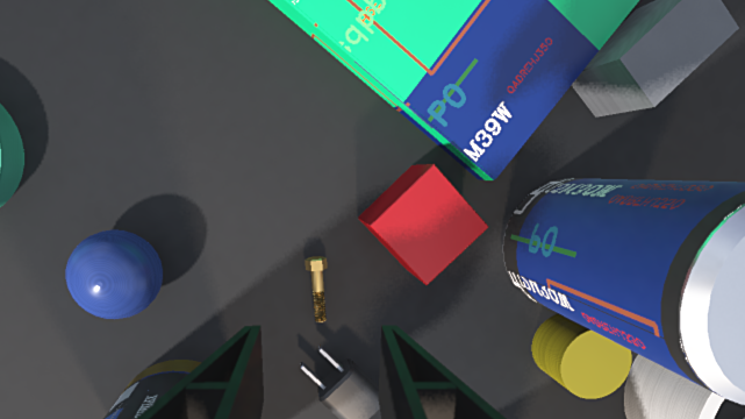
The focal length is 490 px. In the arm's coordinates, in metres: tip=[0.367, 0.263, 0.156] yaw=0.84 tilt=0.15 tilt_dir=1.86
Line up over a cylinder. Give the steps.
Cylinder: pixel (580, 357)
Spot straight below the gripper: (299, 253)
Gap right in the picture ≈ 0.137 m
Gap up in the picture ≈ -0.048 m
Picture right, in the arm's axes = (cos(yaw), sin(yaw)) = (cos(0.84), sin(0.84)) = (0.667, 0.745)
Picture up, in the arm's axes = (-sin(yaw), cos(yaw)) = (-0.745, 0.667)
Move = gap right × picture right + gap up × picture up = 0.137 × (0.667, 0.745) + (-0.048) × (-0.745, 0.667) = (0.127, 0.070) m
Goal = tip + move = (0.367, 0.263) + (0.127, 0.070) = (0.494, 0.333) m
Distance to move = √(0.127² + 0.070²) = 0.145 m
Lined up to begin with (within 0.02 m)? 0.145 ≥ 0.02, so no
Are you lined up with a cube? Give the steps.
Cube: pixel (423, 221)
Spot straight below the gripper: (299, 253)
Gap right in the picture ≈ 0.053 m
Gap up in the picture ≈ 0.019 m
Picture right, in the arm's axes = (cos(yaw), sin(yaw)) = (cos(0.84), sin(0.84)) = (0.667, 0.745)
Picture up, in the arm's axes = (-sin(yaw), cos(yaw)) = (-0.745, 0.667)
Move = gap right × picture right + gap up × picture up = 0.053 × (0.667, 0.745) + 0.019 × (-0.745, 0.667) = (0.021, 0.052) m
Goal = tip + move = (0.367, 0.263) + (0.021, 0.052) = (0.388, 0.315) m
Distance to move = √(0.021² + 0.052²) = 0.056 m
Lined up (within 0.02 m)? 0.056 ≥ 0.02, so no
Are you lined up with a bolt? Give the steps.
Bolt: pixel (317, 285)
Spot straight below the gripper: (299, 253)
Gap right in the picture ≈ 0.009 m
Gap up in the picture ≈ -0.015 m
Picture right, in the arm's axes = (cos(yaw), sin(yaw)) = (cos(0.84), sin(0.84)) = (0.667, 0.745)
Picture up, in the arm's axes = (-sin(yaw), cos(yaw)) = (-0.745, 0.667)
Move = gap right × picture right + gap up × picture up = 0.009 × (0.667, 0.745) + (-0.015) × (-0.745, 0.667) = (0.017, -0.003) m
Goal = tip + move = (0.367, 0.263) + (0.017, -0.003) = (0.384, 0.260) m
Distance to move = √(0.017² + (-0.003)²) = 0.017 m
Lined up (within 0.02 m)? 0.017 < 0.02, so yes
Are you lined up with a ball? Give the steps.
Ball: pixel (114, 274)
Spot straight below the gripper: (299, 253)
Gap right in the picture ≈ -0.077 m
Gap up in the picture ≈ -0.001 m
Picture right, in the arm's axes = (cos(yaw), sin(yaw)) = (cos(0.84), sin(0.84)) = (0.667, 0.745)
Picture up, in the arm's axes = (-sin(yaw), cos(yaw)) = (-0.745, 0.667)
Move = gap right × picture right + gap up × picture up = -0.077 × (0.667, 0.745) + (-0.001) × (-0.745, 0.667) = (-0.051, -0.058) m
Goal = tip + move = (0.367, 0.263) + (-0.051, -0.058) = (0.316, 0.205) m
Distance to move = √((-0.051)² + (-0.058)²) = 0.077 m
Lined up (within 0.02 m)? 0.077 ≥ 0.02, so no
